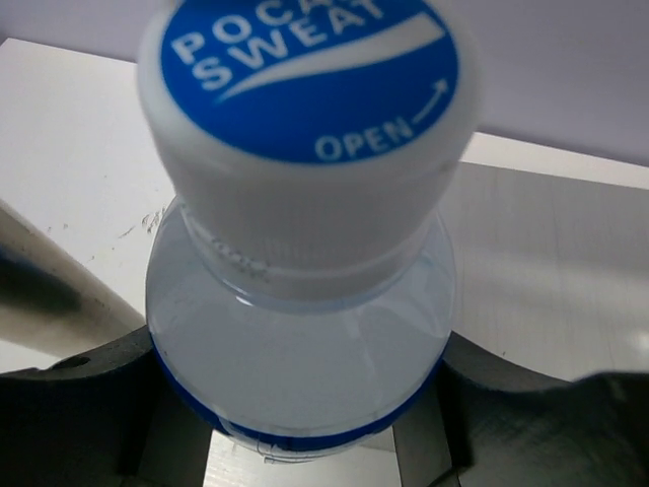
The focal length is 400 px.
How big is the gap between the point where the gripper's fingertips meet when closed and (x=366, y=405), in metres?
0.07

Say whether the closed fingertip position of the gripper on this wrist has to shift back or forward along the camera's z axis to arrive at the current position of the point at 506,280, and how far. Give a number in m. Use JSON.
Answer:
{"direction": "forward", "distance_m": 0.098}

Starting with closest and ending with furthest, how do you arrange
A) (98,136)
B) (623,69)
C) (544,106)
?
(623,69), (544,106), (98,136)

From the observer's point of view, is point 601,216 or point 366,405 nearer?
point 366,405

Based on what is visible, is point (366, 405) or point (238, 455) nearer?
point (366, 405)

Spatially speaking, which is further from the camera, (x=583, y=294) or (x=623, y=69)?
(x=623, y=69)

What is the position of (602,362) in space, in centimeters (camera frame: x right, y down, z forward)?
(16.2, 6.7, 22.6)

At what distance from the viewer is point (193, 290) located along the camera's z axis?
7.7cm

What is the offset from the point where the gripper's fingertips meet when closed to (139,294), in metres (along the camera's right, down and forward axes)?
(-0.135, 0.020, 0.154)

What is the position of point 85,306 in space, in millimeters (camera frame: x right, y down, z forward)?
(-67, 17, 111)

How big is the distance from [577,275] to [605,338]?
0.04 m

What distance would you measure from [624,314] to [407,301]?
234 millimetres

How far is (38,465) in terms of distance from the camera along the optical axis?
0.05 m

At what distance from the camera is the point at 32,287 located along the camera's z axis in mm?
90

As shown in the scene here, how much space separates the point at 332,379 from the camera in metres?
0.08

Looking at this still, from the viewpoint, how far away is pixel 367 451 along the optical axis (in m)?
0.26

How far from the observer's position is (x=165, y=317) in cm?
8.1

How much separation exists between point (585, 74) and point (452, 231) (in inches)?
7.10

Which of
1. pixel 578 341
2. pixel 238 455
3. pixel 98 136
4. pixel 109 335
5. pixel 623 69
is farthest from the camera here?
pixel 98 136

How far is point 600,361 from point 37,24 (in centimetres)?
57.4

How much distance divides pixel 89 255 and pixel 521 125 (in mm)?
392

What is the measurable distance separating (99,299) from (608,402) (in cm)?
12.3

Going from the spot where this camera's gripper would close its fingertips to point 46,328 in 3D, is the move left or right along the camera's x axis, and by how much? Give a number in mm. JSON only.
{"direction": "left", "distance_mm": 66}

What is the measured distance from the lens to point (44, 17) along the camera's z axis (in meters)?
0.40

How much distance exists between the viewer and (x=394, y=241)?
0.06 metres

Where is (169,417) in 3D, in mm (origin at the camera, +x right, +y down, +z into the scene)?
(-34, 38, 87)

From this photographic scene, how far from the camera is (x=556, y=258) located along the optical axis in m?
0.26
